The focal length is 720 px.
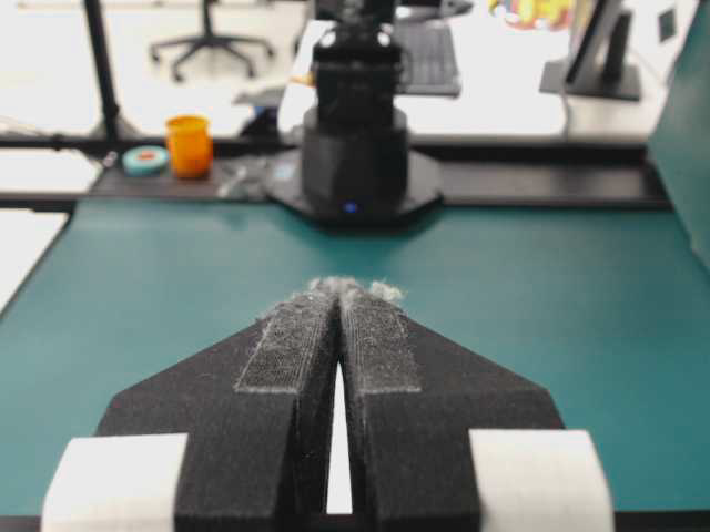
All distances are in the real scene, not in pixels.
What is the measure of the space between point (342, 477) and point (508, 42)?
4.526 ft

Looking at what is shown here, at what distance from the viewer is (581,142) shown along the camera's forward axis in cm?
107.5

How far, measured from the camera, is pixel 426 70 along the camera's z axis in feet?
4.508

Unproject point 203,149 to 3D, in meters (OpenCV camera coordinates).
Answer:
(-0.197, -0.170, 0.961)

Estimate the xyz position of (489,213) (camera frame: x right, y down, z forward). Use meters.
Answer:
(0.169, -0.077, 0.881)

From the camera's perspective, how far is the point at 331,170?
33.33 inches

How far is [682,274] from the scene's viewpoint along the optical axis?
759mm

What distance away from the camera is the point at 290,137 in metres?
1.061

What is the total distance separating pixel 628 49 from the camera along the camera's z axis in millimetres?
1440

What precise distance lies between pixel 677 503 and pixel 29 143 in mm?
954

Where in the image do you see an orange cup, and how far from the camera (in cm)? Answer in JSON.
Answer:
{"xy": [189, 143], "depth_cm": 94.4}

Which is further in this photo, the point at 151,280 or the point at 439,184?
the point at 439,184

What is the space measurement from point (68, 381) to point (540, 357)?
396 mm

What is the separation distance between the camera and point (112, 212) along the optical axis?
862 mm

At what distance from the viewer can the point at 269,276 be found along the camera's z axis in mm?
738

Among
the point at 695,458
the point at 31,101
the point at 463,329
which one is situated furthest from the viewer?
the point at 31,101

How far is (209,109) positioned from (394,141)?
21.22 inches

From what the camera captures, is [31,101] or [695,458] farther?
[31,101]
